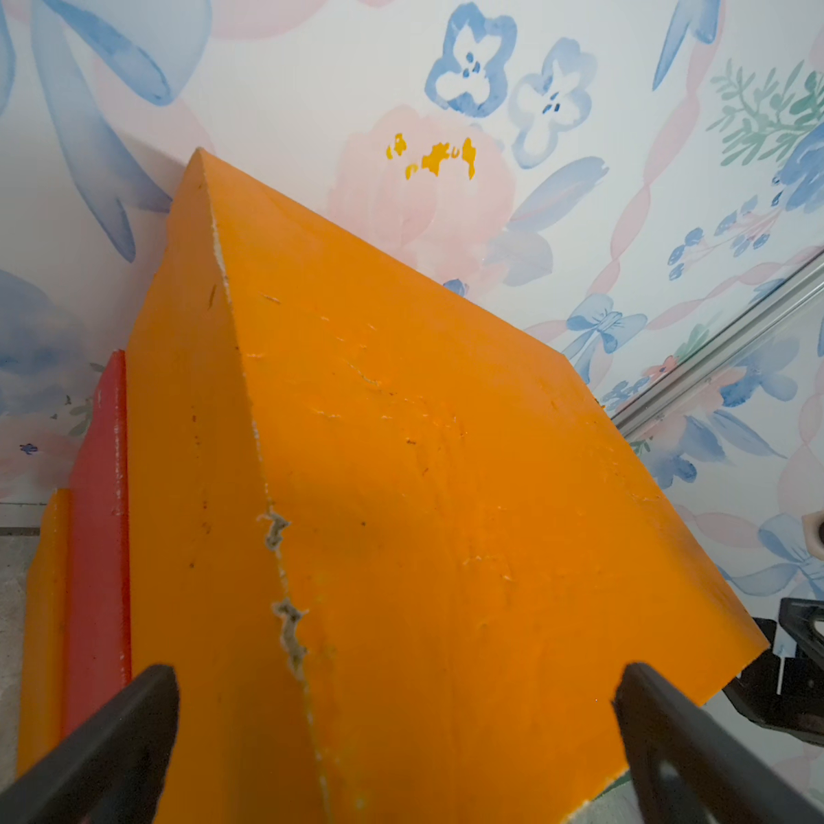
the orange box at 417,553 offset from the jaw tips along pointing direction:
4 centimeters
